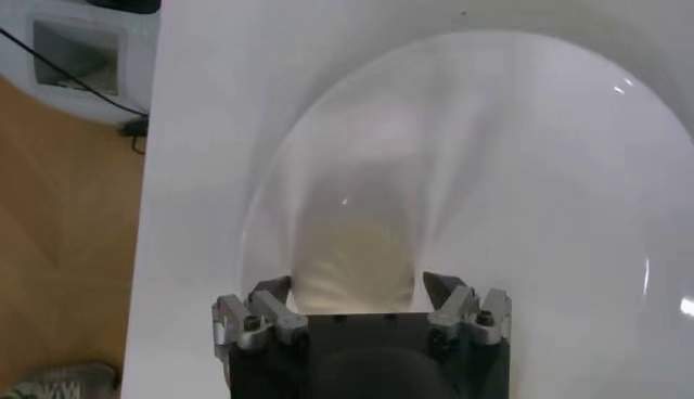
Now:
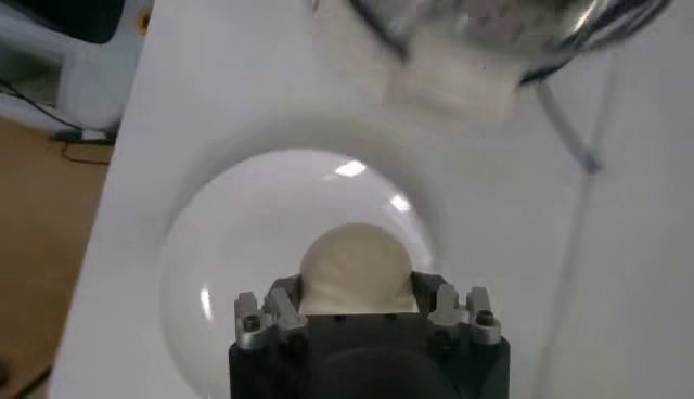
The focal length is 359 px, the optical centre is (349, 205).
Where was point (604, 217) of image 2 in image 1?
out of view
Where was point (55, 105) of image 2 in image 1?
[117, 92]
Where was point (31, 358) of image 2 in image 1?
hidden
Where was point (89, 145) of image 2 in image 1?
hidden
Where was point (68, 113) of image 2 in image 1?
[129, 98]
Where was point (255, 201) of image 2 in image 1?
[378, 141]
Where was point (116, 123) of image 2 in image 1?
hidden
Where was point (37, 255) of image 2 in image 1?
[128, 256]
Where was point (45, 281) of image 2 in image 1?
hidden
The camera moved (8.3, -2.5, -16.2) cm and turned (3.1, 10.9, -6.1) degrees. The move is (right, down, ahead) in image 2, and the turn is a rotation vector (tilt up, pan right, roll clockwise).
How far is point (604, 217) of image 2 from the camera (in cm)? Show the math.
Match in image 1: out of view, so can't triangulate
Depth ≈ 50.8 cm
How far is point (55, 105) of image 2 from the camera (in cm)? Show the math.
Match in image 1: (117, 92)
Lens distortion: small
Without the rotation = (117, 92) rotated by (-3.1, -10.9, 6.1) degrees = (27, 66)
Disparity in y = 66 - 105 = -39 px
Pixels from centre = 66 - 205 = -139 px
Depth = (focal length × move down - pixels from centre × move ahead) / disparity = (359 × (-2.5) - (-139) × (-16.2)) / (-39) = (-897.5 - 2251.8) / (-39) = -3149.3 / (-39) = 80.8 cm
